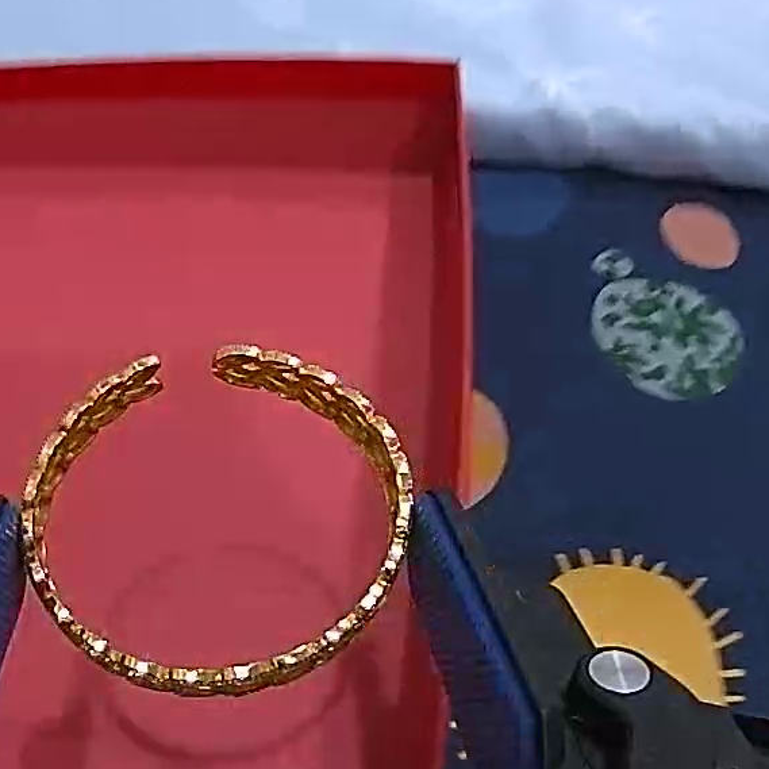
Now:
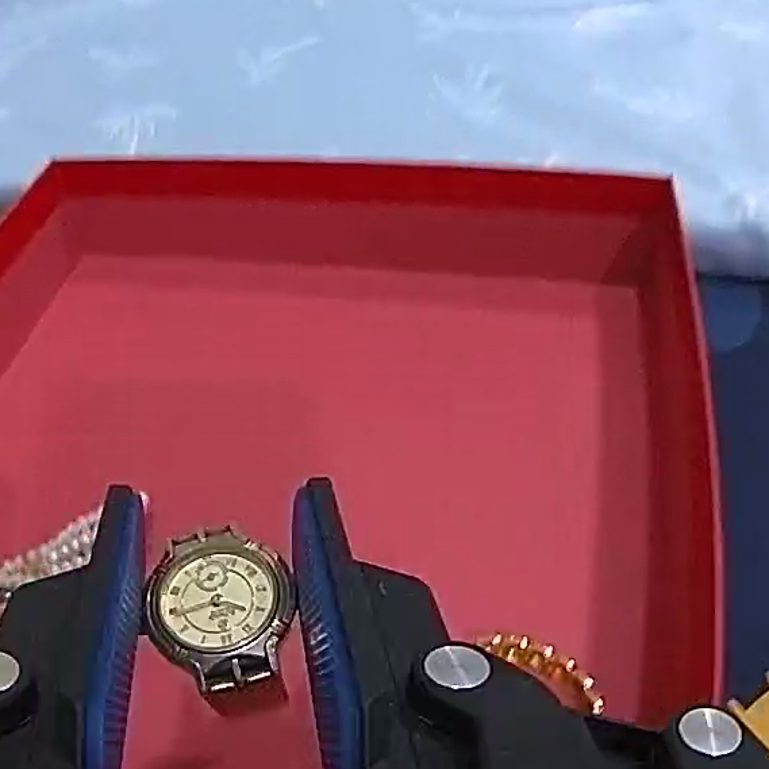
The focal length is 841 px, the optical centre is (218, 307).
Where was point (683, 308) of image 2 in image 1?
[457, 185]
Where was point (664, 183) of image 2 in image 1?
[449, 67]
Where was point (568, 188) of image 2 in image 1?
[352, 77]
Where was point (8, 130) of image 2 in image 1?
out of view
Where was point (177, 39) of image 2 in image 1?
out of view
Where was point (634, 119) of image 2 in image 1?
[445, 20]
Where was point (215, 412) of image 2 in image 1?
[0, 309]
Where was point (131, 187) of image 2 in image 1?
out of view
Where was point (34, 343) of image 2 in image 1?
out of view
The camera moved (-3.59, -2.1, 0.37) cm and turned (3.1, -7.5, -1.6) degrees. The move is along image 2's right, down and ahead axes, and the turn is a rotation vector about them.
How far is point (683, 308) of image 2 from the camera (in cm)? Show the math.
In image 1: (457, 185)
Lens distortion: too large to triangulate
Estimated depth ≈ 21.6 cm
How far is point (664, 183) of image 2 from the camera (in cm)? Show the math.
In image 1: (449, 67)
Lens distortion: too large to triangulate
Estimated depth ≈ 25.0 cm
